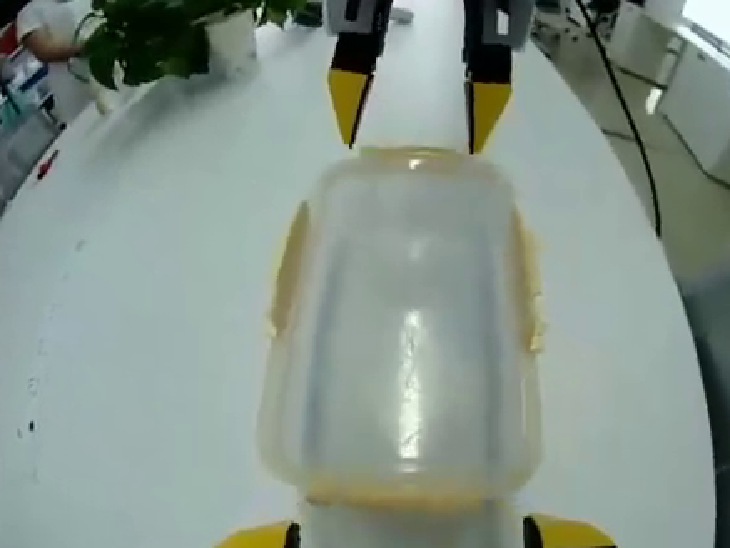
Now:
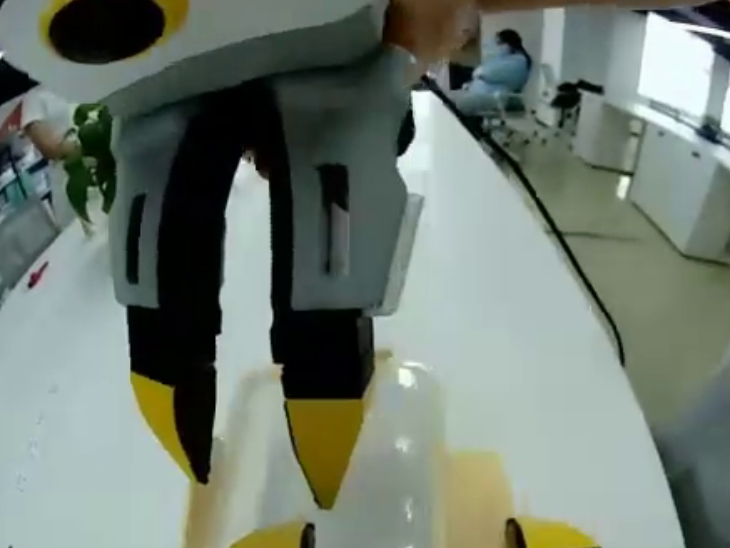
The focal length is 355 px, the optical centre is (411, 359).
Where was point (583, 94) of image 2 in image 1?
[623, 2]
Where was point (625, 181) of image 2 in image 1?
[657, 93]
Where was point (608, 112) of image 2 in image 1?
[647, 25]
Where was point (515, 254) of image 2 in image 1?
[557, 117]
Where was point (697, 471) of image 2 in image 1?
[716, 332]
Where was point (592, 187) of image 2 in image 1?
[622, 91]
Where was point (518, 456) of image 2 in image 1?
[567, 274]
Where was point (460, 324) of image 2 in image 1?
[510, 162]
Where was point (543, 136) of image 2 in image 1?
[575, 34]
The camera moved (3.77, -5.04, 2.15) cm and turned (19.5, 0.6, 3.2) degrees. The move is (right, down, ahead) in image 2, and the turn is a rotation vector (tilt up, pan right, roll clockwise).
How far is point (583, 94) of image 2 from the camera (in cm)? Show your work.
Same point in image 1: (623, 2)
Lens distortion: too large to triangulate
Estimated depth ≈ 248.1 cm
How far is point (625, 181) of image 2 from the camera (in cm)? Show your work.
Same point in image 1: (657, 93)
Lens distortion: too large to triangulate
Estimated depth ≈ 271.6 cm
